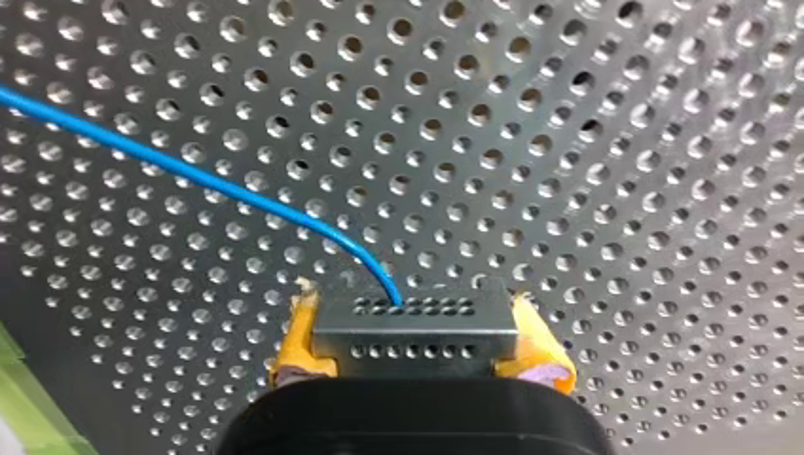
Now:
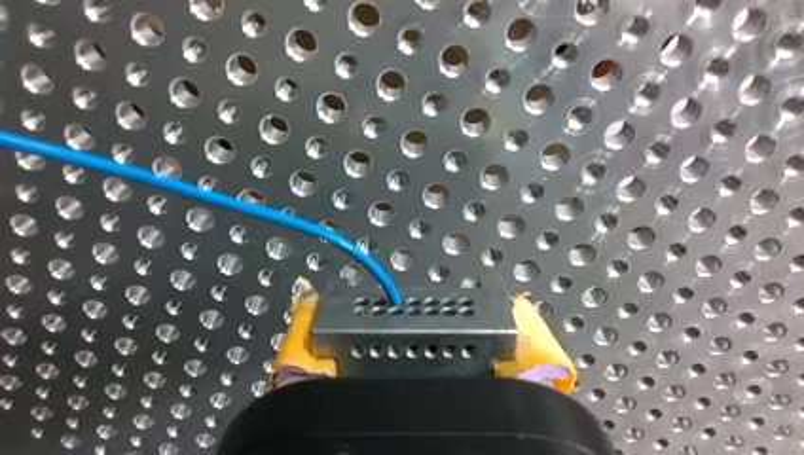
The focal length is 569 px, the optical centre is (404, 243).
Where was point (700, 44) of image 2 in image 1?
[653, 63]
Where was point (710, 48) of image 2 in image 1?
[660, 66]
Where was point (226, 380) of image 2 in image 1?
[262, 318]
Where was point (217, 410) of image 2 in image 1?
[252, 344]
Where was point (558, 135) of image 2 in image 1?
[542, 128]
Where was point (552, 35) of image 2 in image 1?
[540, 50]
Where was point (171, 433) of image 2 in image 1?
[211, 363]
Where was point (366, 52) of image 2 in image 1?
[397, 56]
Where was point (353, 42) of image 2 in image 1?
[388, 48]
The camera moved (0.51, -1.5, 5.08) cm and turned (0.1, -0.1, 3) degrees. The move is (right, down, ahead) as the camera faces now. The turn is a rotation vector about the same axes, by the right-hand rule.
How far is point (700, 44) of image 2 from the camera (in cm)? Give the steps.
Match in image 1: (653, 63)
Lens distortion: small
Without the rotation = (653, 63) rotated by (-0.1, 0.1, -3) degrees = (644, 51)
Disparity in x = 644 - 700 = -56 px
Pixels from centre = 644 - 404 = 240 px
Depth = (focal length × move right - pixels from centre × move ahead) / disparity = (569 × 0.51 - 240 × 5.08) / (-56) = (290.19 - 1219.2) / (-56) = -929.01 / (-56) = 16.6 cm
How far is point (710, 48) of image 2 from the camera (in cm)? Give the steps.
Match in image 1: (660, 66)
Lens distortion: small
Without the rotation = (660, 66) rotated by (-0.1, 0.1, -3) degrees = (651, 54)
Disparity in x = 651 - 710 = -59 px
Pixels from centre = 651 - 404 = 247 px
Depth = (focal length × move right - pixels from centre × move ahead) / disparity = (569 × 0.51 - 247 × 5.08) / (-59) = (290.19 - 1254.76) / (-59) = -964.57 / (-59) = 16.3 cm
